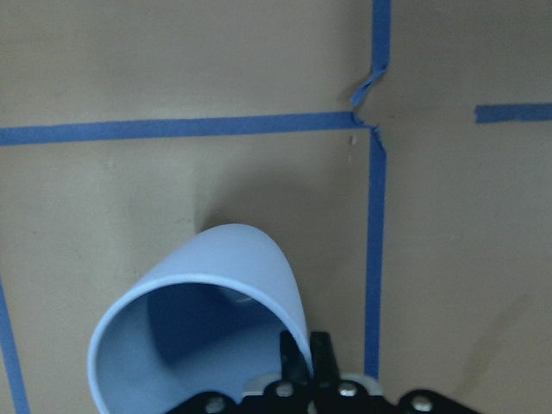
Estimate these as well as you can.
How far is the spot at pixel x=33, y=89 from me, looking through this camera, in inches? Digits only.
8.7

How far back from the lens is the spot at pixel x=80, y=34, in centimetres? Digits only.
21.5

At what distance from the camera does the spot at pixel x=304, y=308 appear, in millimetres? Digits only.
259

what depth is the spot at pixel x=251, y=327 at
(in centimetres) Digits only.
22.7

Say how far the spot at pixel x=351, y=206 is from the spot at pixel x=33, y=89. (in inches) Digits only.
7.6

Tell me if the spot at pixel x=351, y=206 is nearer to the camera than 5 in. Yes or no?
No

